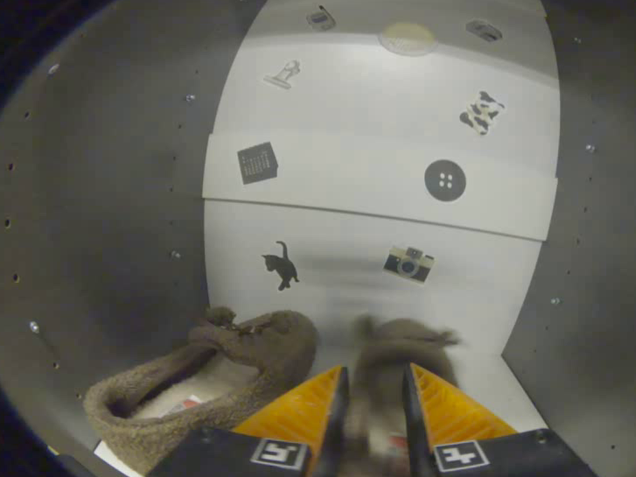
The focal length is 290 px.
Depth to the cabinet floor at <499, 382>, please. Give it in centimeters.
Approximately 19.8 cm.
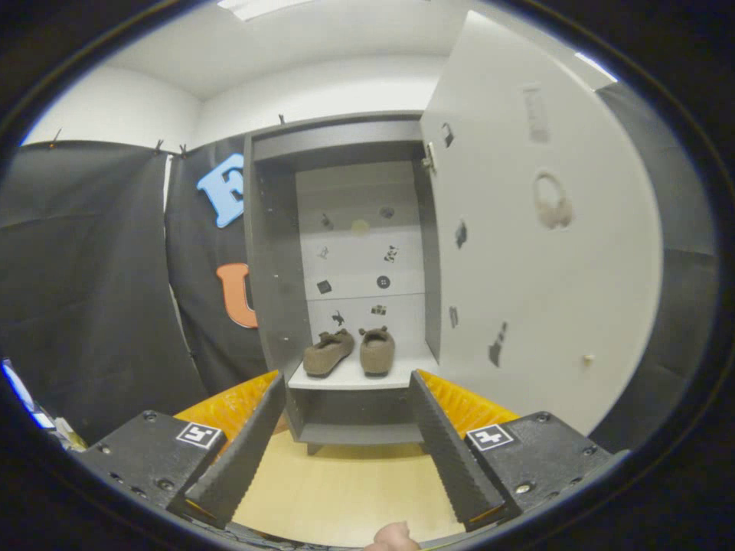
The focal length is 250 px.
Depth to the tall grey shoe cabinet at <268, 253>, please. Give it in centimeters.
Approximately 48.4 cm.
